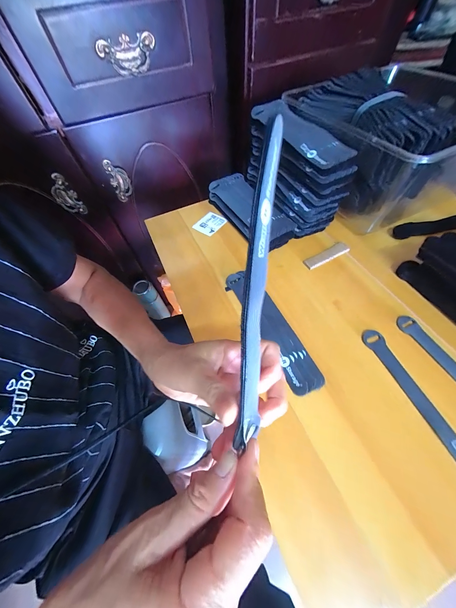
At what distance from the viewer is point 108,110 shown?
15.20 inches

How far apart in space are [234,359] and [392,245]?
1.239 feet

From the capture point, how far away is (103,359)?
34.2 centimetres

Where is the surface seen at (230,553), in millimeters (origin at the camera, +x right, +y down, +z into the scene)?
(1, 117, 101)

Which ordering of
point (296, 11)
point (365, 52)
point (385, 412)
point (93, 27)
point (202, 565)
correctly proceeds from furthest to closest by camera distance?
point (365, 52) > point (296, 11) > point (93, 27) > point (385, 412) > point (202, 565)

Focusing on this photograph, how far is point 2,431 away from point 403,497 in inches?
14.39

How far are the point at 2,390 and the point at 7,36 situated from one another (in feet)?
1.59

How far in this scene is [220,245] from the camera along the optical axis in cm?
40.6

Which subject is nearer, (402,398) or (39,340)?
(39,340)

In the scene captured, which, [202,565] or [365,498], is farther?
[365,498]

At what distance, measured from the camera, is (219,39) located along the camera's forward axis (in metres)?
0.39

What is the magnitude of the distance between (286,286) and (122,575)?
319 millimetres

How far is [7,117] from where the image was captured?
1.142 feet

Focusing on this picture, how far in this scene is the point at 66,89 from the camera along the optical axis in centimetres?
34.7

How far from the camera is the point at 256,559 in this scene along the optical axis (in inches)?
4.01

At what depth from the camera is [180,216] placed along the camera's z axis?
1.511 ft

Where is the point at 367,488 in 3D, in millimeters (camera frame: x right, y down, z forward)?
(140, 185, 216)

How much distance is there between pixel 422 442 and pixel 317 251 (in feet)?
0.95

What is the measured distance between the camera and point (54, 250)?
243 millimetres

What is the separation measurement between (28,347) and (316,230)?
1.444 feet

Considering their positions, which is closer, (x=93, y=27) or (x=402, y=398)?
(x=402, y=398)

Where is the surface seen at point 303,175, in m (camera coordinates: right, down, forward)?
(0.123, -0.209, 0.350)

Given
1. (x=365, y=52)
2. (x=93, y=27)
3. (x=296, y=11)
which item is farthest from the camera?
(x=365, y=52)
